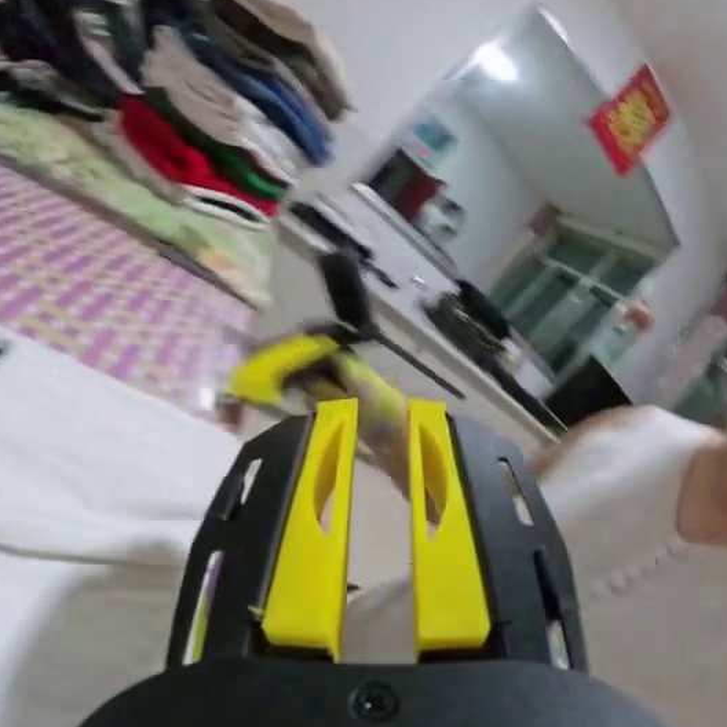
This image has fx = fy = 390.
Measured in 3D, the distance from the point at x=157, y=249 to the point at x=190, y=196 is 12 cm.
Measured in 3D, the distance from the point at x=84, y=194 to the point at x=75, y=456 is 44 cm.
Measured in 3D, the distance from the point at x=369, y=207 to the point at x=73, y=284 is 143 cm.
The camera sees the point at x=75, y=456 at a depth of 18 cm.
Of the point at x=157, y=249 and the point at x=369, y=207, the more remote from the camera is the point at x=369, y=207.
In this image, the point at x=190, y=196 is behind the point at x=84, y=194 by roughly 11 cm.
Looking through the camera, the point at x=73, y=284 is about 31 cm away.
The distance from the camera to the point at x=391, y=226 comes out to 165 cm.
